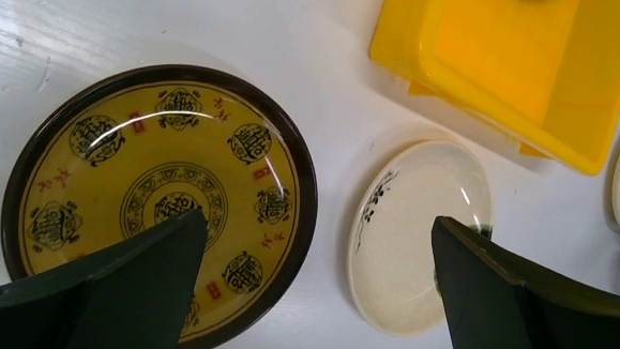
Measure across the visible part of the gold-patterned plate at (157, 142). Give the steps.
Actual size ~ 15.1 cm
Edges: (33, 135), (302, 261)
Size in pixels = sqrt((302 - 33)**2 + (261 - 135)**2) = 297 px
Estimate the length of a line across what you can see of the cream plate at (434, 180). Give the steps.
Actual size ~ 14.8 cm
Edges: (369, 322), (463, 148)
Size in pixels = sqrt((463 - 369)**2 + (322 - 148)**2) = 198 px
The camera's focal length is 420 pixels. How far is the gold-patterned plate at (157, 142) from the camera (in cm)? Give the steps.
Depth = focal length * actual size / size in pixels = 420 * 15.1 / 297 = 21.4 cm
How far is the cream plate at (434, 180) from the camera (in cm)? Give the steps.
Depth = focal length * actual size / size in pixels = 420 * 14.8 / 198 = 31.4 cm
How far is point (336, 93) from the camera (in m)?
0.27
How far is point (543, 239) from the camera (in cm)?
44.4
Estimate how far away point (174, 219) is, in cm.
13.0
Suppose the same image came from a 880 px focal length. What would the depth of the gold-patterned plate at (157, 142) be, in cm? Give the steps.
Depth = focal length * actual size / size in pixels = 880 * 15.1 / 297 = 44.7 cm
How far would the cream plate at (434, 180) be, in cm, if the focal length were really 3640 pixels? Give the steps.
Depth = focal length * actual size / size in pixels = 3640 * 14.8 / 198 = 272.1 cm
